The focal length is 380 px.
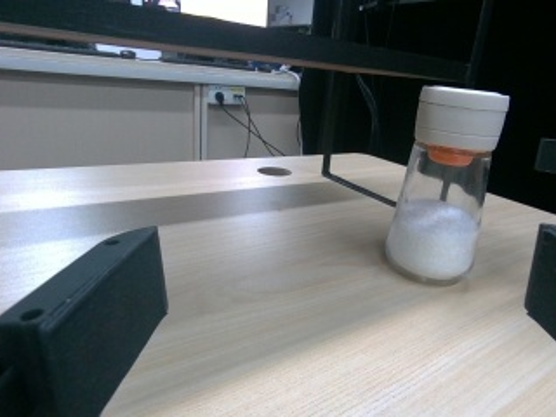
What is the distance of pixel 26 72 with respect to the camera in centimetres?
136.6

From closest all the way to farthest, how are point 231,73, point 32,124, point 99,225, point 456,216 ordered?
point 456,216
point 99,225
point 32,124
point 231,73

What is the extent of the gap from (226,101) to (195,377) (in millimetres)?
1604

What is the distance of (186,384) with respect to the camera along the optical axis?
239mm

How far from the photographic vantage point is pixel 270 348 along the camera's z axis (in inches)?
10.72

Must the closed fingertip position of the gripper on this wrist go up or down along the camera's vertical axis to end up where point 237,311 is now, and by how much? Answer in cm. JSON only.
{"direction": "down", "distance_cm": 7.9}

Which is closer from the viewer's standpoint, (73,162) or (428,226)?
(428,226)

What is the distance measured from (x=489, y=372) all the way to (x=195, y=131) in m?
1.604

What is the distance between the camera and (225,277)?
0.366 m

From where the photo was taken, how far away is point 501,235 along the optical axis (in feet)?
1.700

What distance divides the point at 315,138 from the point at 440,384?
1.542 m

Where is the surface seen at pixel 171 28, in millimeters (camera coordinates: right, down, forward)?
(-67, -113, 243)

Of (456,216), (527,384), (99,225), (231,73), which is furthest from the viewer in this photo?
(231,73)

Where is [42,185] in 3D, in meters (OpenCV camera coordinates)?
(-0.342, -0.034, 0.580)

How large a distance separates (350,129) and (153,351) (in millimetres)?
1536

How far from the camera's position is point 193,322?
0.299 m

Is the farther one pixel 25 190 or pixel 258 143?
pixel 258 143

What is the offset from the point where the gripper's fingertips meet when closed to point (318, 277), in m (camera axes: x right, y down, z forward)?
(0.020, 0.062, 0.262)

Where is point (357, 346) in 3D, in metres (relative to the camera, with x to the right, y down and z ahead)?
(0.060, 0.104, 0.278)

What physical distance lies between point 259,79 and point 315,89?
28.4 cm

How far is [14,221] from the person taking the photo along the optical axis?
456 millimetres

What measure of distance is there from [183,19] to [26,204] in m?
0.383

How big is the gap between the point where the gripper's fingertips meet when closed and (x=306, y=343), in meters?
0.192

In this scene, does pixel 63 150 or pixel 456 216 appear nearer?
pixel 456 216

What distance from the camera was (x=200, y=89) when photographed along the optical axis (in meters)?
1.656

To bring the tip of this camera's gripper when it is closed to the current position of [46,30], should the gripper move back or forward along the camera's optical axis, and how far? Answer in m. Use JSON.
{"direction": "forward", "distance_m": 0.111}

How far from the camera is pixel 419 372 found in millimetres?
254
